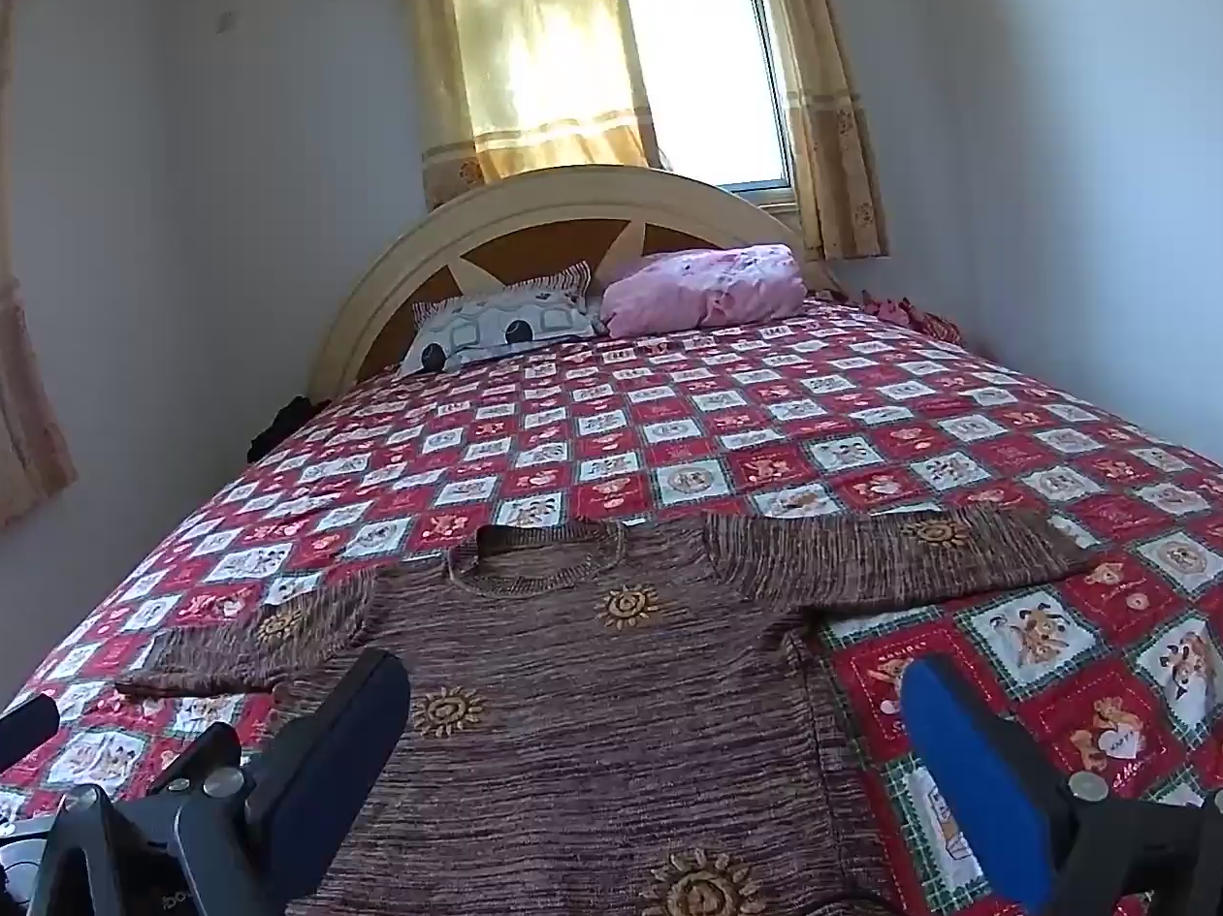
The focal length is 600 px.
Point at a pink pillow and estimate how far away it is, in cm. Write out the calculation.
Location: (697, 286)
Edges: (602, 301), (800, 276)
Apparent size = sqrt((800 - 602)^2 + (301 - 276)^2) = 200 px
Real size ≈ 53.4 cm
Depth = focal length * real size / apparent size = 600 * 53.4 / 200 = 160.2 cm
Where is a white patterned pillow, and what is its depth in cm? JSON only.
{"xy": [574, 281], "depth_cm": 172.2}
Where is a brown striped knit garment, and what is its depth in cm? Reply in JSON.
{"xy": [623, 775], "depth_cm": 29.6}
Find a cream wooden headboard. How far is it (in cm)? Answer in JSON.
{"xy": [531, 225], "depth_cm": 172.5}
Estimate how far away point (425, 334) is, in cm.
160.7
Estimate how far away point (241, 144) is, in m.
1.514
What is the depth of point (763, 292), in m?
1.458
